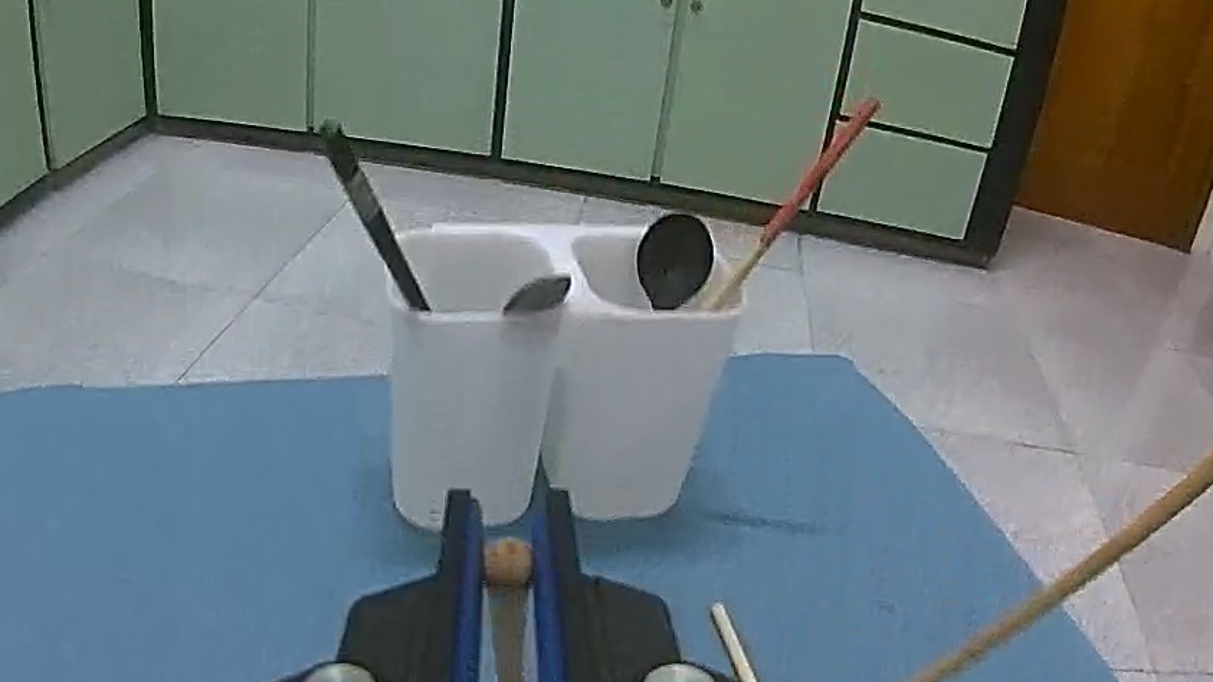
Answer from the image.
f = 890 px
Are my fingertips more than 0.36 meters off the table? no
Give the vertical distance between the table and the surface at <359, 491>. approximately 0.000 meters
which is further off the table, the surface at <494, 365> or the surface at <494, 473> the surface at <494, 365>
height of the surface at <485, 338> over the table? approximately 0.113 meters
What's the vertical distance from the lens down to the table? approximately 0.300 meters
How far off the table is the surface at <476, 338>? approximately 0.113 meters
